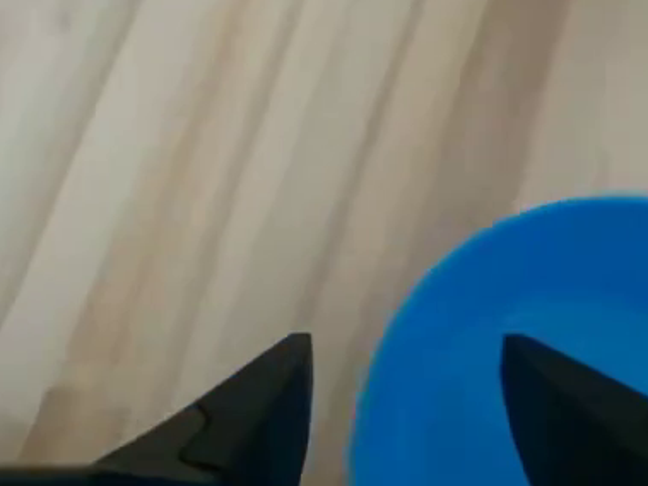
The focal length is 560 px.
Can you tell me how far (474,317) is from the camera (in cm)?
15.6

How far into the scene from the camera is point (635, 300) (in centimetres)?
15.3

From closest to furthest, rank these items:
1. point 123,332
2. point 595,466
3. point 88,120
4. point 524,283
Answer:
1. point 595,466
2. point 524,283
3. point 123,332
4. point 88,120

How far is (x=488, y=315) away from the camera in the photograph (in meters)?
0.158

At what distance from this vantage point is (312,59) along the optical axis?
20.2cm

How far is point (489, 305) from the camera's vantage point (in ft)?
0.514

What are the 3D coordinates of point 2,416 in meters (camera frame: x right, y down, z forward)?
(-0.098, 0.053, 0.173)

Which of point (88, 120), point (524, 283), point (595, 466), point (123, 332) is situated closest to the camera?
point (595, 466)

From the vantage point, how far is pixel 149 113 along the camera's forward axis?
0.201 metres

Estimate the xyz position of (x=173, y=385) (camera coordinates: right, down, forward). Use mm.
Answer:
(-46, 44, 172)

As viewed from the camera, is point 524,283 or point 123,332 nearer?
point 524,283

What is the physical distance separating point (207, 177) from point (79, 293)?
0.056m

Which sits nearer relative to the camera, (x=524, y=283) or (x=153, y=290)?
(x=524, y=283)

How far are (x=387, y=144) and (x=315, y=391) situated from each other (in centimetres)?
8.5

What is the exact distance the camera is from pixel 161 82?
0.670ft

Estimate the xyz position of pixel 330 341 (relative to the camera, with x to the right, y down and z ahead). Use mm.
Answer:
(2, 31, 171)

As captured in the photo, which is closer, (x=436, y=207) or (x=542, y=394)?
(x=542, y=394)

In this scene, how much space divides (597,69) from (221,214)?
5.54 inches

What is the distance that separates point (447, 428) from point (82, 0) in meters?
0.201

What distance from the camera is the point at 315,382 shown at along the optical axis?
0.552 ft

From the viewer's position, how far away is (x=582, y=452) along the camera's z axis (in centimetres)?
7.1

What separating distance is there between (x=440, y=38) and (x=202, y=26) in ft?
0.286

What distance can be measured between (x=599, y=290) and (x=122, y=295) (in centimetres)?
14.7
